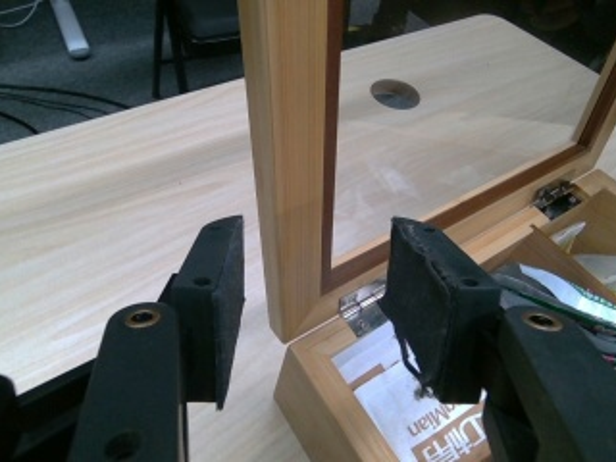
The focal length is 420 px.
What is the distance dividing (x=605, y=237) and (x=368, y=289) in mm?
175

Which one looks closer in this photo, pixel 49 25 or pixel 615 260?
pixel 615 260

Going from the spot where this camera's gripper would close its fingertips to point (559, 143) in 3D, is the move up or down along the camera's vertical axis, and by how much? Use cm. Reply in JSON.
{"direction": "up", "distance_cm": 5.7}

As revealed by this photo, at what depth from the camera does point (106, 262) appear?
26.1 cm

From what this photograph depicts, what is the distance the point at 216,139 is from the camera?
344mm

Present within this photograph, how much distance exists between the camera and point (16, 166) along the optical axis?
0.978 feet

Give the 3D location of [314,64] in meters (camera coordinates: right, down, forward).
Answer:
(0.002, -0.046, 0.114)

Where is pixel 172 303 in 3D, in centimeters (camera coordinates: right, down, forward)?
(-2.5, 1.3, 7.5)

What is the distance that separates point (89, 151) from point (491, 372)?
1.075 feet

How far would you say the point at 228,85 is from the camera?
15.44 inches

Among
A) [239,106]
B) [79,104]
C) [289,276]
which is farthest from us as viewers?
[79,104]

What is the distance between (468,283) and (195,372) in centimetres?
5.4

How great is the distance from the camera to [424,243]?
9.4 centimetres

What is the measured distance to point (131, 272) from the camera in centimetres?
25.9

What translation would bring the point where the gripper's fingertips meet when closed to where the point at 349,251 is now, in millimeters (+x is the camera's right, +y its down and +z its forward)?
(14, 1, 64)

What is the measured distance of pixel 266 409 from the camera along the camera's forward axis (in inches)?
8.78

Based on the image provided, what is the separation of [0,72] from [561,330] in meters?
1.71

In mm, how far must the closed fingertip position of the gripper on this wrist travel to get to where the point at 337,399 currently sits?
73

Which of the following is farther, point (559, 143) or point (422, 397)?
point (559, 143)

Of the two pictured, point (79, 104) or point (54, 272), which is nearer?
point (54, 272)

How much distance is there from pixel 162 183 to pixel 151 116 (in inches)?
3.20

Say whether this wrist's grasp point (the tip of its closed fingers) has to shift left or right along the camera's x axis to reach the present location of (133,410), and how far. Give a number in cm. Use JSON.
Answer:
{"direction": "left", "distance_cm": 2.4}

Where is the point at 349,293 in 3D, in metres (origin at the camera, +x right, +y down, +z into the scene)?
(0.017, 0.027, 0.180)

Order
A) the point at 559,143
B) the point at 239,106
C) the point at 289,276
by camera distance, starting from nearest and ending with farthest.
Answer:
the point at 289,276
the point at 559,143
the point at 239,106

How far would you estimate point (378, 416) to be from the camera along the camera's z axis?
0.547 ft

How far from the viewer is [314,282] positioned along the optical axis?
16.4 cm

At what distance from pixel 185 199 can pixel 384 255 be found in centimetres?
17.2
